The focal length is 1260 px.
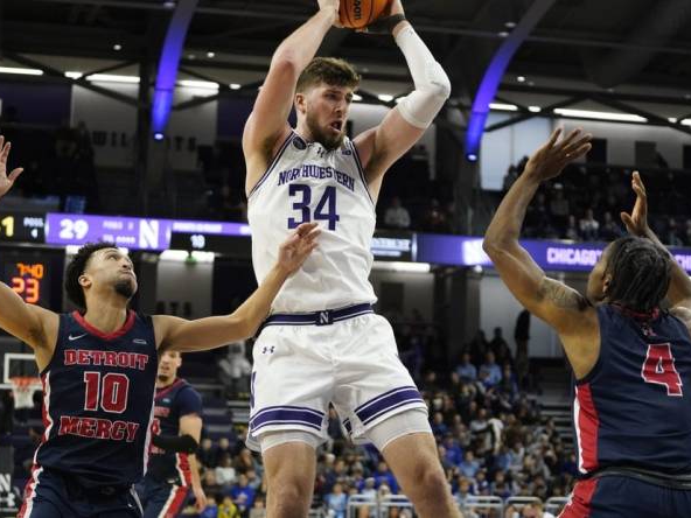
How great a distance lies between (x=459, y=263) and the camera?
30.1m

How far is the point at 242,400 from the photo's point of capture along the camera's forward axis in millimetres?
29358

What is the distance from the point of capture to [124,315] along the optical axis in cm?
664

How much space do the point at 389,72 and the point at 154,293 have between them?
940 centimetres

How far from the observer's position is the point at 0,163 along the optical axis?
20.5ft

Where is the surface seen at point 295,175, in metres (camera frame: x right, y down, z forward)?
(-0.26, -0.43, 6.55)

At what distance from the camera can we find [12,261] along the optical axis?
19341mm

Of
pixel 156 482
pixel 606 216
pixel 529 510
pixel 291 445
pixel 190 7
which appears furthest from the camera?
pixel 606 216

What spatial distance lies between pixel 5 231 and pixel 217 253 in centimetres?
482

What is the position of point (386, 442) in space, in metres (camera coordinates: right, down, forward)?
(0.20, 0.91, 6.21)

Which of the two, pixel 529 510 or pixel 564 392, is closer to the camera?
pixel 529 510

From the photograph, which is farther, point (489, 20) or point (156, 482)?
point (489, 20)

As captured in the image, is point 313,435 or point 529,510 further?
point 529,510

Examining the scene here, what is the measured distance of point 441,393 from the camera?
28363 mm

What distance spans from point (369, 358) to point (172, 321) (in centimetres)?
114

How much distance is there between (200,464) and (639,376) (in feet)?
55.3

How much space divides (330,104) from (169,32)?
22056 millimetres

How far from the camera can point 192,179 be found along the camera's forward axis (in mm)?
35212

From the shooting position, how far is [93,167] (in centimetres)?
3247

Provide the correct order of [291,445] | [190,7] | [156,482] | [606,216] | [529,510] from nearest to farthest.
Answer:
[291,445]
[156,482]
[529,510]
[190,7]
[606,216]

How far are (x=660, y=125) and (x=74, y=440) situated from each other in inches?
1312

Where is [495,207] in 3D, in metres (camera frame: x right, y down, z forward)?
(4.07, -1.41, 34.10)

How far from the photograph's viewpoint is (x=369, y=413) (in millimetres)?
6253
